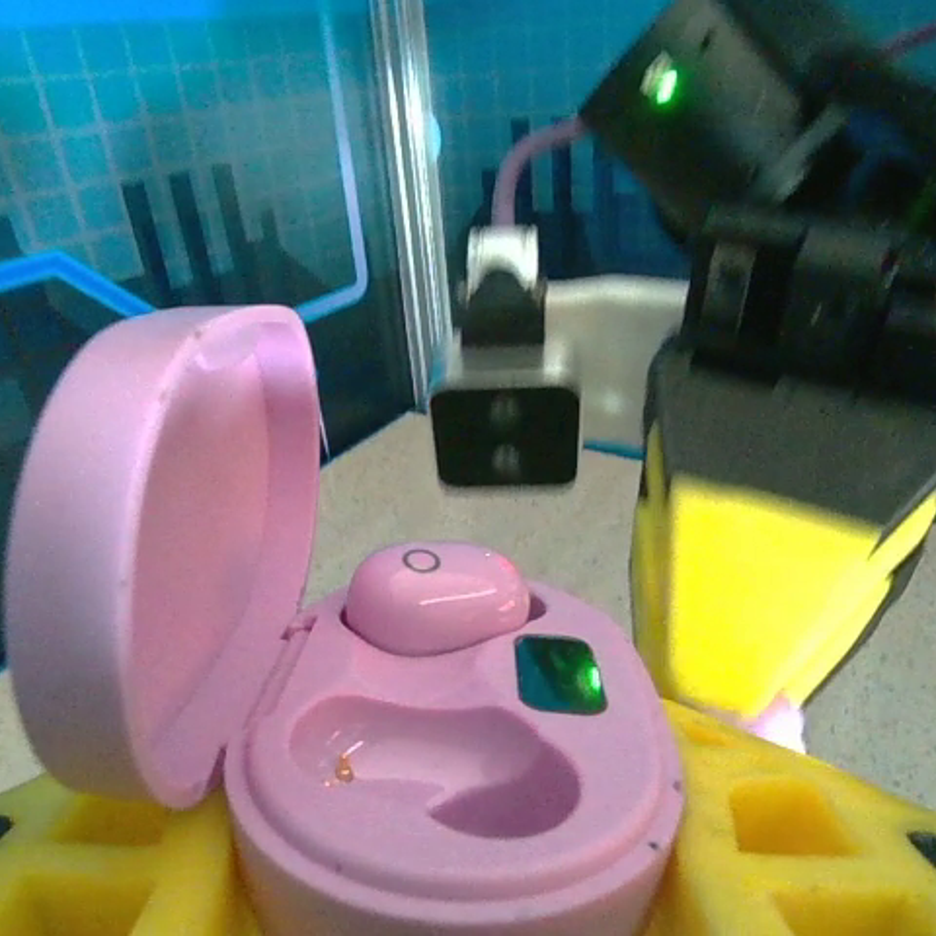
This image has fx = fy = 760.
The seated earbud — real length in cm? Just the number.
2.0
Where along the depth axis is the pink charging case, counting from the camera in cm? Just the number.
6.0
